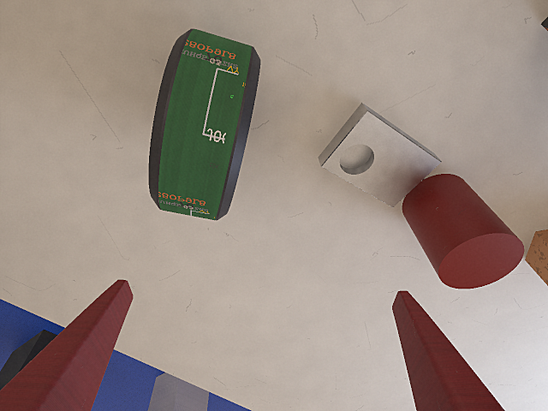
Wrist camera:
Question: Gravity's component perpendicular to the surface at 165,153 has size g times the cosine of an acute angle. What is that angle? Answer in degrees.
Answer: 8

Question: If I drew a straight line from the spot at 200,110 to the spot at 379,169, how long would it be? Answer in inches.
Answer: 5.3

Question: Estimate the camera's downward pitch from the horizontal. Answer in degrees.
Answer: 53

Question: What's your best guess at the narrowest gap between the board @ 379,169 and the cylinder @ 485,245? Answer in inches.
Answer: 0.4

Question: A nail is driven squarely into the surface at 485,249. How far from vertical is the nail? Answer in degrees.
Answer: 0

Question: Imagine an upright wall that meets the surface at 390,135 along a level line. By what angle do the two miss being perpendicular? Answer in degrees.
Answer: 0

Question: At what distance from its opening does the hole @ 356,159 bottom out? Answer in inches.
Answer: 0.3

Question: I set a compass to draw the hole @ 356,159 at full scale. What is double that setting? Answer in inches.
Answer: 0.9

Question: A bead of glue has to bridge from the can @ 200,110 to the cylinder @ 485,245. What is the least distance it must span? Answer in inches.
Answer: 5.2

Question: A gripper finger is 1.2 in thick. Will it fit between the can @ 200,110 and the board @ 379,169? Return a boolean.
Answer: true

